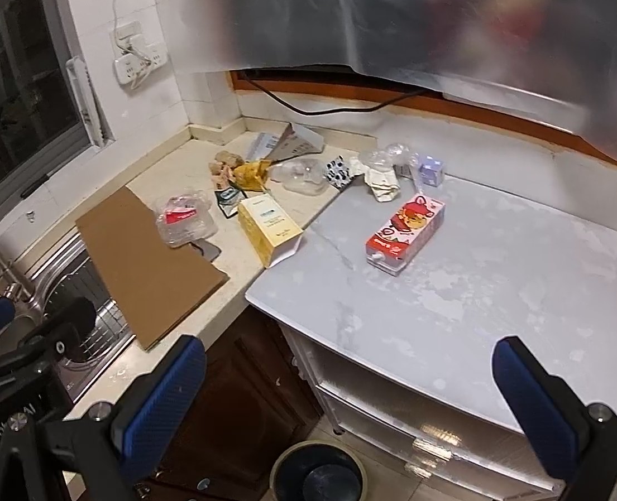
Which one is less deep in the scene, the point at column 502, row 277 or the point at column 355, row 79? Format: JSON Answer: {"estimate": "point at column 502, row 277"}
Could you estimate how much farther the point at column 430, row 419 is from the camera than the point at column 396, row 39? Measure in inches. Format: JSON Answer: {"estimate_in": 2.8}
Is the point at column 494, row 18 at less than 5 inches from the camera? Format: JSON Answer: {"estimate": false}
